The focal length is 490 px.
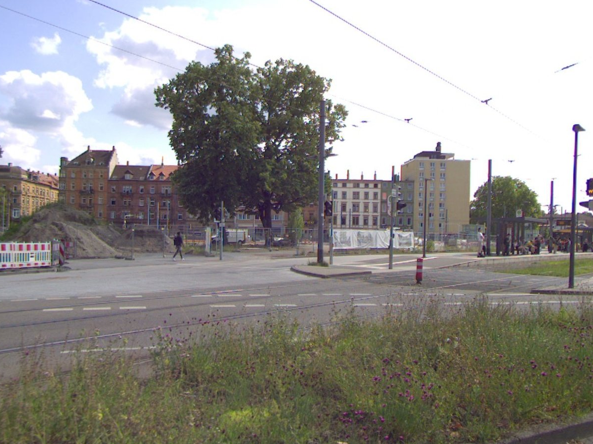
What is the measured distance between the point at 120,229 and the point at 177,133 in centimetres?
1524

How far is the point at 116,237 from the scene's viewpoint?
129ft

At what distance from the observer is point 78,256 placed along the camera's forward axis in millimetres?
25477

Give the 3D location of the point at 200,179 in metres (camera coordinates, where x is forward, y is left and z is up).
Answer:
(52.84, 10.52, 4.45)

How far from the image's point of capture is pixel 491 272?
1998 centimetres

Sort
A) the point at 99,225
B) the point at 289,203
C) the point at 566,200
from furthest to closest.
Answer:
the point at 289,203 > the point at 99,225 > the point at 566,200

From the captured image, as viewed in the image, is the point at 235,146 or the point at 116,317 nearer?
the point at 116,317

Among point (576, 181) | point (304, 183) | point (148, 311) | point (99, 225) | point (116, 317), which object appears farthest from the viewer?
point (304, 183)

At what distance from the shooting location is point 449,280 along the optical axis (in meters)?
16.0

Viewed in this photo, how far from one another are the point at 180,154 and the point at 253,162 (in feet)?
27.8

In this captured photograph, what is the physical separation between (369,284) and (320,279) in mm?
1788

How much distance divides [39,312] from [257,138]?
4545 centimetres

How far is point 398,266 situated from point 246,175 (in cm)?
3234

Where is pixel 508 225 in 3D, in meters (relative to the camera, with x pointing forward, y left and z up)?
(40.85, -16.87, -0.33)

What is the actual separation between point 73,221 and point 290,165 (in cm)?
2233

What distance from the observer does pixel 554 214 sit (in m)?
52.1

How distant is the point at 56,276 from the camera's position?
14758 mm

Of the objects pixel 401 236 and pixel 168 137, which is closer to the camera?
pixel 401 236

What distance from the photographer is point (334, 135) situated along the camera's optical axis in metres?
57.6

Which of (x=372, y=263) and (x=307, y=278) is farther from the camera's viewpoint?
(x=372, y=263)

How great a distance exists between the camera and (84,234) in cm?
3230

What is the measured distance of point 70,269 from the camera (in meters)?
18.2

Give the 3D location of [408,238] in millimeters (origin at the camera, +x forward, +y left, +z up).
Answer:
(48899, -10798, -1581)
